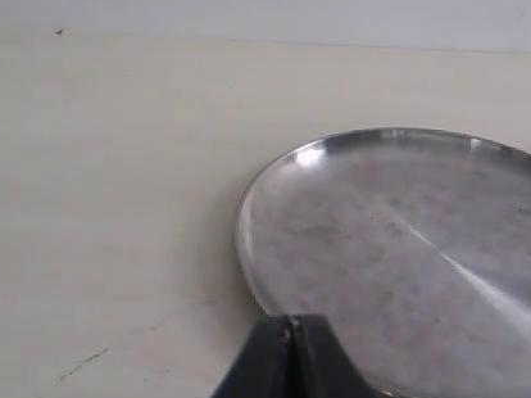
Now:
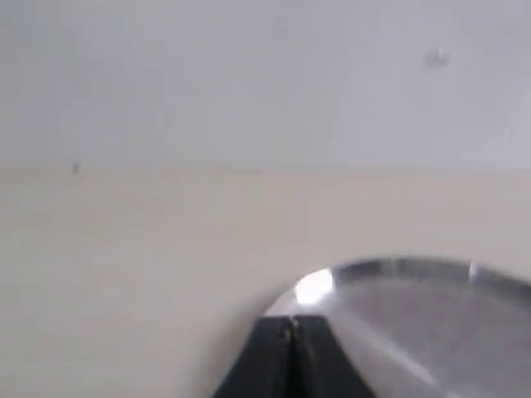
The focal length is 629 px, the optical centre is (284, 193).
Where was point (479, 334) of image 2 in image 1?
[477, 200]
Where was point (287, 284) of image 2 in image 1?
[283, 152]
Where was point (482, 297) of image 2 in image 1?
[483, 165]
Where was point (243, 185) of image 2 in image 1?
[237, 54]
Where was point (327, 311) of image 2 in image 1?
[324, 176]
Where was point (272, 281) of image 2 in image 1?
[266, 149]
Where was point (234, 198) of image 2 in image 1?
[228, 66]
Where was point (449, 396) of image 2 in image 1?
[444, 255]
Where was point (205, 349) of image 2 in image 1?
[199, 209]
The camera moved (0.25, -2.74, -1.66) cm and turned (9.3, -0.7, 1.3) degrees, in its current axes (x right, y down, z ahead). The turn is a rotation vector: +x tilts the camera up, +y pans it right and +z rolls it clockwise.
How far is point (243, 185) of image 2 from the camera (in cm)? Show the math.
Match in image 1: (237, 54)
Lens distortion: small
Without the rotation = (237, 54) rotated by (-9.3, 0.7, -1.3) degrees = (244, 159)
Parallax in y = 159 - 185 = -26 px
Pixels from centre = 159 - 193 = -34 px
Depth = (focal length * move down - pixels from centre * move ahead) / parallax = (629 * (-2.74) - (-34) * (-1.66)) / (-26) = (-1723.46 - 56.44) / (-26) = -1779.9 / (-26) = 68.5 cm
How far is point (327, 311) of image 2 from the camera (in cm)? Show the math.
Match in image 1: (324, 176)
Lens distortion: small
Without the rotation = (324, 176) rotated by (-9.3, 0.7, -1.3) degrees = (333, 278)
Parallax in y = 278 - 311 = -33 px
Pixels from centre = 278 - 193 = 85 px
Depth = (focal length * move down - pixels from centre * move ahead) / parallax = (629 * (-2.74) - 85 * (-1.66)) / (-33) = (-1723.46 - (-141.1)) / (-33) = -1582.36 / (-33) = 48.0 cm
